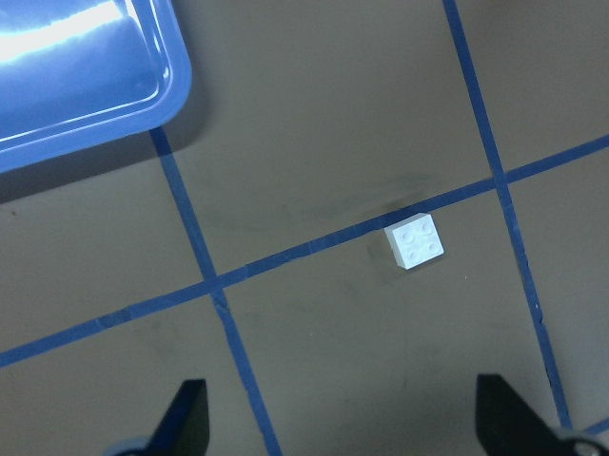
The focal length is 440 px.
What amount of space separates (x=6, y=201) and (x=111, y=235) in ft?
0.236

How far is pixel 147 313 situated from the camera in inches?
12.54

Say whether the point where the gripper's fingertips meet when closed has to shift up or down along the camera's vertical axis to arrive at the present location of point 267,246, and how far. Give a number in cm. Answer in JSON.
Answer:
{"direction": "up", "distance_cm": 4.4}

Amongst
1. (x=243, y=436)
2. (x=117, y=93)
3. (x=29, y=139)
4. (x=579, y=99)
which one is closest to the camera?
(x=29, y=139)

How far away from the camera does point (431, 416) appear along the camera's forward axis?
1.170ft

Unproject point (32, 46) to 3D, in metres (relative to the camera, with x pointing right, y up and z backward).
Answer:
(-0.183, 0.122, -0.295)

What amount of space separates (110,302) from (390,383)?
8.65 inches

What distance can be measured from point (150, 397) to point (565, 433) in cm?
34.4

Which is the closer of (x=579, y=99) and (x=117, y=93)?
(x=117, y=93)

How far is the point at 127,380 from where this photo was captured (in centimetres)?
31.9

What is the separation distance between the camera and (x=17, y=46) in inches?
11.54

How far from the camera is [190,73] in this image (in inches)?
11.12

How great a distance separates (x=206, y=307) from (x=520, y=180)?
10.41 inches

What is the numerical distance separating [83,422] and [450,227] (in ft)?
1.015

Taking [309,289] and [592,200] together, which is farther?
[592,200]

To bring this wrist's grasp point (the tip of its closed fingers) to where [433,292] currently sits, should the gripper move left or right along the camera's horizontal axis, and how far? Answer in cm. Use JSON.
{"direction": "right", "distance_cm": 8.9}

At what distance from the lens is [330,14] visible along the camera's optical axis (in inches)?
12.75

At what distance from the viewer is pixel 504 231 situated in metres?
0.355

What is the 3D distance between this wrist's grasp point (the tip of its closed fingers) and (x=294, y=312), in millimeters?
175

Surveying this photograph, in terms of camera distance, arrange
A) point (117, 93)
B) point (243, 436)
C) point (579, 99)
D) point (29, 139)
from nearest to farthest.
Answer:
1. point (29, 139)
2. point (117, 93)
3. point (243, 436)
4. point (579, 99)

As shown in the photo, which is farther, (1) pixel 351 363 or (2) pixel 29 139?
(1) pixel 351 363

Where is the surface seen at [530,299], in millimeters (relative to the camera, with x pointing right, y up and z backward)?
(184, -59, -363)

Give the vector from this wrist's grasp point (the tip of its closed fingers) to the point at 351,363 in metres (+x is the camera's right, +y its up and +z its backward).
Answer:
(0.023, -0.048, -0.184)

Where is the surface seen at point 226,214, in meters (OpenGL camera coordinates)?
(-0.058, 0.010, -0.322)

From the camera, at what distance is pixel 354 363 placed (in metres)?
0.344

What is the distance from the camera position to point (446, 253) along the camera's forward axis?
34.9 centimetres

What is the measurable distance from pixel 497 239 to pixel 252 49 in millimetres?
239
